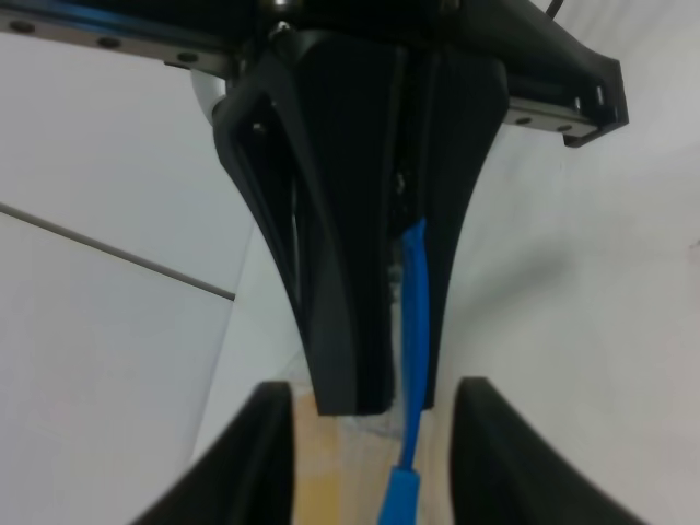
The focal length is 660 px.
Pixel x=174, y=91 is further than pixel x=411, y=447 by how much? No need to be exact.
Roughly 49 centimeters.
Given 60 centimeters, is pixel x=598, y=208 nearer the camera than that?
yes
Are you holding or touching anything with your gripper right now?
A thin blue strip runs down between your blurry black fingers, but it isn't clear from this view whether they are touching it.
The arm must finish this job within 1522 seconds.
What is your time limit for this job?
1522 seconds
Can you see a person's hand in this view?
No, there is no person's hand in view.
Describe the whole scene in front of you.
A black mechanical part with bars and thick prongs fills the upper middle of the view, against pale grey surfaces. A narrow blue strip hangs down in front of it, and a yellow-orange patch shows behind. Two blurry black fingers reach in from the bottom edge.
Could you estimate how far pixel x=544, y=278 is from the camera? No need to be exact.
27 centimeters or so.
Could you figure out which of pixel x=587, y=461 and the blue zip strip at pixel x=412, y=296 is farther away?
The blue zip strip at pixel x=412, y=296, I'd say.
